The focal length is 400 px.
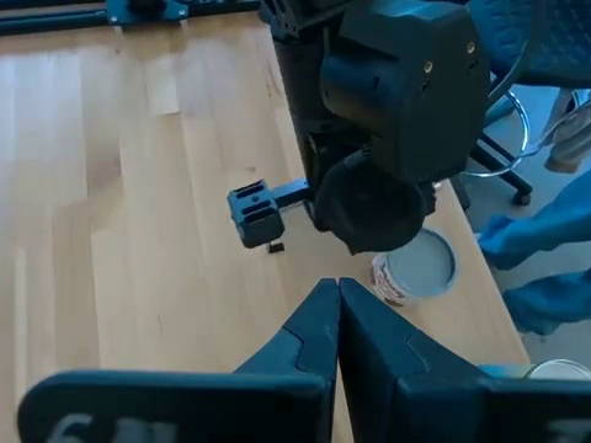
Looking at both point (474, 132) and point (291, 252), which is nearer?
point (474, 132)

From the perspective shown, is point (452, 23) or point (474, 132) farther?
point (474, 132)

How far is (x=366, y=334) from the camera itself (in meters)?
0.074

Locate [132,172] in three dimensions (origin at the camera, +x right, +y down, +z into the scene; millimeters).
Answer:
(-233, -69, 569)

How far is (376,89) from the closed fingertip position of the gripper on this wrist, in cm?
10.9

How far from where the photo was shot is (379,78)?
7.00 inches

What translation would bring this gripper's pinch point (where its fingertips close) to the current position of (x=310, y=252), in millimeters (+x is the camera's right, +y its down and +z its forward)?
(11, 23, 442)

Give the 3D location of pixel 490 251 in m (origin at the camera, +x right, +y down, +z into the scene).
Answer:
(0.636, 0.099, 1.288)

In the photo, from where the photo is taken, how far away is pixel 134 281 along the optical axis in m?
0.514

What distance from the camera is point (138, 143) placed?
1.926ft

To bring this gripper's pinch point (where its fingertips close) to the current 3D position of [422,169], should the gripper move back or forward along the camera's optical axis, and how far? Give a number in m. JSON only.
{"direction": "forward", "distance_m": 0.086}

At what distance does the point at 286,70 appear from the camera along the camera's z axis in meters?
0.239

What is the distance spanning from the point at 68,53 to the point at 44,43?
4.3 centimetres

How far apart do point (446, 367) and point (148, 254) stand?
518 millimetres

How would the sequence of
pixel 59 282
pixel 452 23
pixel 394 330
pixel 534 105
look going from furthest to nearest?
pixel 534 105 → pixel 59 282 → pixel 452 23 → pixel 394 330

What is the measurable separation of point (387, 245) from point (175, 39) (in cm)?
58.5

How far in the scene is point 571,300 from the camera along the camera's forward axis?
1.010 m

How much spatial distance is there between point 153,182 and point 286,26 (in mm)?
410

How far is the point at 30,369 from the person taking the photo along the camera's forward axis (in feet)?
1.524

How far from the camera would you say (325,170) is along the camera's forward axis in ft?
0.878

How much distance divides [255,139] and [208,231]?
162 millimetres

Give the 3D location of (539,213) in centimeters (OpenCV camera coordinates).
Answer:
(67.4, -2.2, 108.6)

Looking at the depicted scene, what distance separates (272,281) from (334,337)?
466mm

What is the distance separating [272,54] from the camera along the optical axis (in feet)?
2.205

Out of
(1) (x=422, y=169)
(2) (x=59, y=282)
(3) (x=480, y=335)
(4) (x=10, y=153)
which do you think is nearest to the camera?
(1) (x=422, y=169)

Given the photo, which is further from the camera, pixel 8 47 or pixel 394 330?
pixel 8 47

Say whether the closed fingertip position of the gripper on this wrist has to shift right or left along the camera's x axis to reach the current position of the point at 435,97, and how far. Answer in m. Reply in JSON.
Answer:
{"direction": "right", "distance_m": 0.052}
